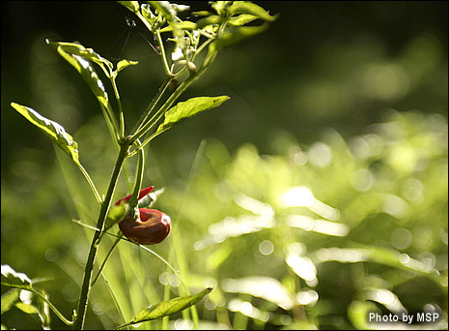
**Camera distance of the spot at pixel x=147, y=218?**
approximately 37.5 centimetres

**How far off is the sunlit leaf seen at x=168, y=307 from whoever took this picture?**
approximately 37.3 centimetres

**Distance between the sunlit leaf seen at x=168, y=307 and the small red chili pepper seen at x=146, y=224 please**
approximately 4.1 centimetres

